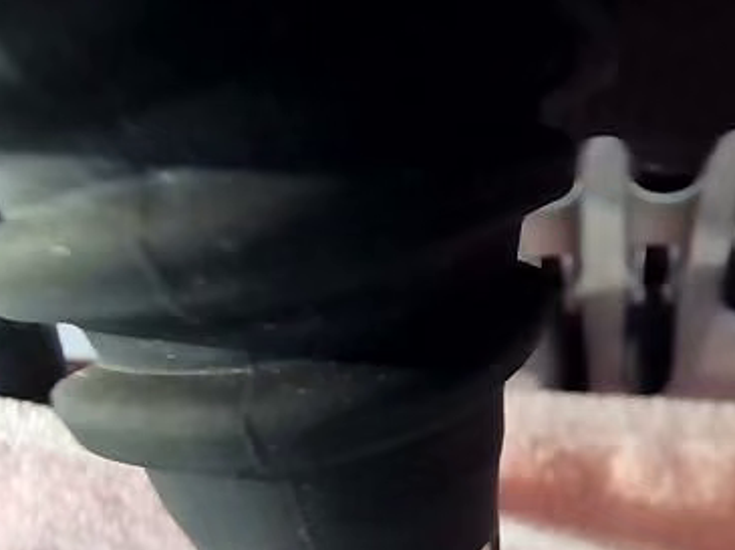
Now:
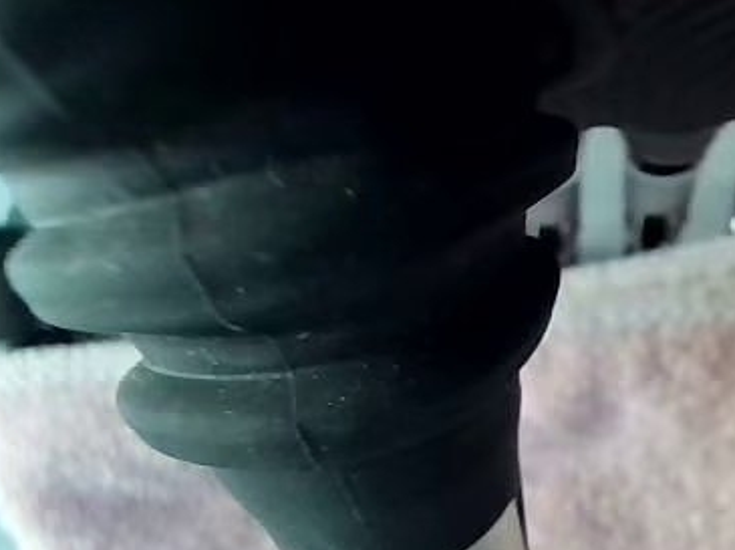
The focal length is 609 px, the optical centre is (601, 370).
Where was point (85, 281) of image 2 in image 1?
on the gripper
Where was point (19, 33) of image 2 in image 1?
on the gripper
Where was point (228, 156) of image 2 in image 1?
on the gripper
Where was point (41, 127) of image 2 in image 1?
on the gripper
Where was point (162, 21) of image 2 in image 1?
on the gripper
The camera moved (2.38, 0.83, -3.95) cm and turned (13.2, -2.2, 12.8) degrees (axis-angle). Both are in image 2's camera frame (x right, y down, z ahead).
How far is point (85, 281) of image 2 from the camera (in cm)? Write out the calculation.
In image 1: it moves with the camera, so can't triangulate
Estimated depth ~ 4.7 cm
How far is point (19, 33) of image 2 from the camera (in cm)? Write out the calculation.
In image 1: it moves with the camera, so can't triangulate
Estimated depth ~ 3.7 cm
